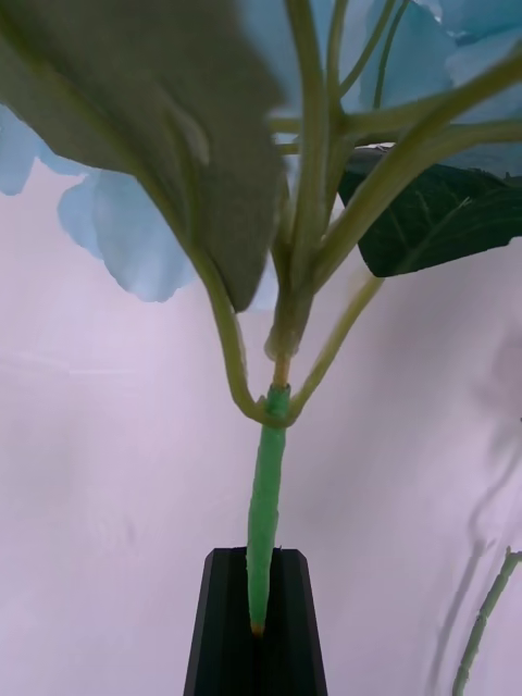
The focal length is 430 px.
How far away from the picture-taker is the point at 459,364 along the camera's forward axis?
233 millimetres

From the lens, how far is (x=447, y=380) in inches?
9.20

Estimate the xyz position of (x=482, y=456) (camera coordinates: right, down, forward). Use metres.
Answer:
(0.129, 0.062, 0.244)

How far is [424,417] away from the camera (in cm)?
23.6

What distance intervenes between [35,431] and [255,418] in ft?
0.369

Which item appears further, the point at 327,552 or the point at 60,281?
the point at 327,552

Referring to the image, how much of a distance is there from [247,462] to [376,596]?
0.119 m

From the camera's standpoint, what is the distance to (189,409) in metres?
0.222

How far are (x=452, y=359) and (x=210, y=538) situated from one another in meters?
0.166

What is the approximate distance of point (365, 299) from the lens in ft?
0.718

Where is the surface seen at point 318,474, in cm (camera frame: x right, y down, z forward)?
(3.3, 7.0, 23.6)

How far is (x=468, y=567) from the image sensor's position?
0.843ft

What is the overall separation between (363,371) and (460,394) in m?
0.058

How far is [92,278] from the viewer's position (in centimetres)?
20.6

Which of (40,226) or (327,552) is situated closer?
(40,226)

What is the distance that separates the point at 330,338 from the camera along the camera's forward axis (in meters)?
0.223

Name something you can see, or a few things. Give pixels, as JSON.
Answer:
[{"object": "green stem", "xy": [265, 511]}]
